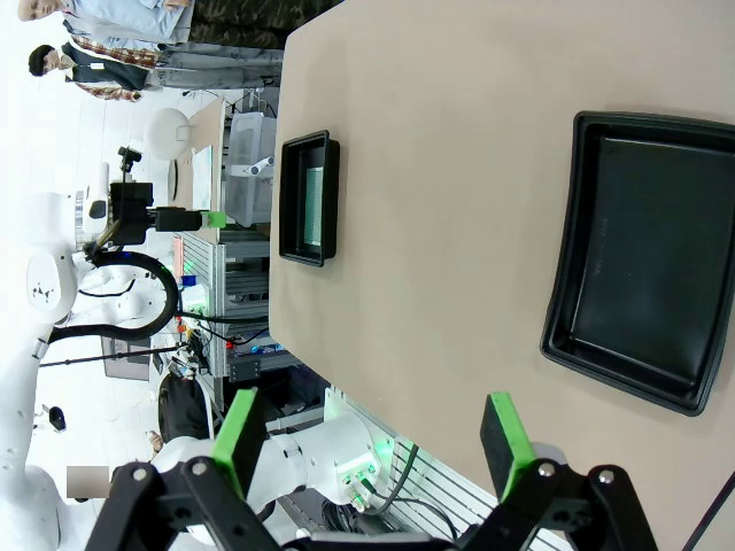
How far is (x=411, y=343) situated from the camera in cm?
46.8

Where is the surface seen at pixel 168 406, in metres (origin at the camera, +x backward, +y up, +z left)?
(-1.691, -0.551, 0.916)

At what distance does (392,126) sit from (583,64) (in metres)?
0.246

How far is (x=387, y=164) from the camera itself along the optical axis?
477mm

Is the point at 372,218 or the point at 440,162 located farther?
the point at 372,218

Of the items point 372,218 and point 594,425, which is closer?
point 594,425

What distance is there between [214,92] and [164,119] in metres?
1.380

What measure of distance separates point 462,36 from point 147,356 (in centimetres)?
293.6

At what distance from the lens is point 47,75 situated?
185.4 cm

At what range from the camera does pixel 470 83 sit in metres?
0.365

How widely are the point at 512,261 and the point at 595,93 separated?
16.5cm

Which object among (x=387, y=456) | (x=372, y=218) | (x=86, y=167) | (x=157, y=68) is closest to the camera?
(x=372, y=218)

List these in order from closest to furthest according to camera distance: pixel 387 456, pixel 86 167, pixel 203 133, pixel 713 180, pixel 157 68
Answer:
pixel 713 180 → pixel 387 456 → pixel 203 133 → pixel 157 68 → pixel 86 167

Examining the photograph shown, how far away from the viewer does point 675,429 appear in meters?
0.233

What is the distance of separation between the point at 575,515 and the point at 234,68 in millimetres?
2707

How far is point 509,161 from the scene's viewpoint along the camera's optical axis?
34.4 centimetres

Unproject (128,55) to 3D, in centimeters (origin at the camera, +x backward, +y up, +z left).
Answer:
(-173.3, 127.8, 131.4)

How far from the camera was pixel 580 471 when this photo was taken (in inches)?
11.80

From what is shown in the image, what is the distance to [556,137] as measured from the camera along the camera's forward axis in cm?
30.1

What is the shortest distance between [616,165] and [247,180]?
66.79 inches

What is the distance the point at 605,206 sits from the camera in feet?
0.896

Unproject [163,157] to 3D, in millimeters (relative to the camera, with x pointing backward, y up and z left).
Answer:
(-1744, 624, 976)
